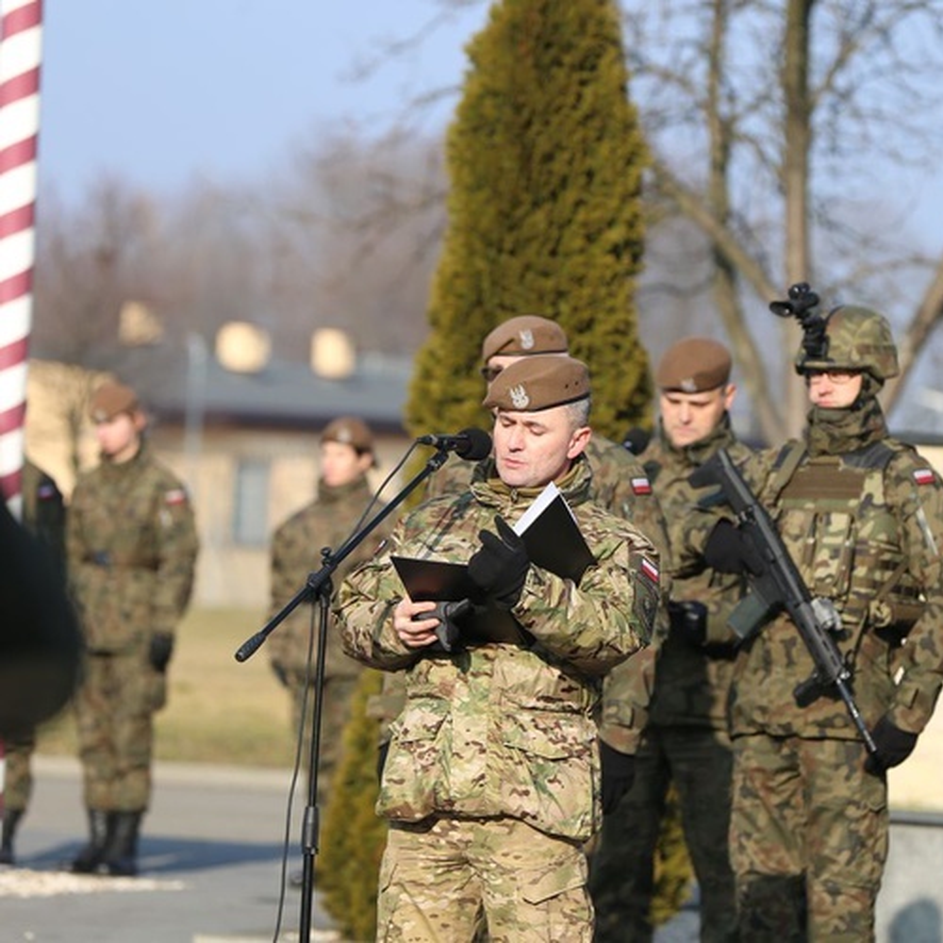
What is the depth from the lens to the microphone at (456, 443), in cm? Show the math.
Opposite edges: (416, 440), (491, 446)
Physical size across the line of sight ~ 20.0 cm
Size in the image = sqrt((491 - 416)**2 + (446 - 440)**2) = 75 px
Focal length ~ 4690 px
Distance = focal length * physical size / size in the image = 4690 * 20.0 / 75 = 1250.7 cm
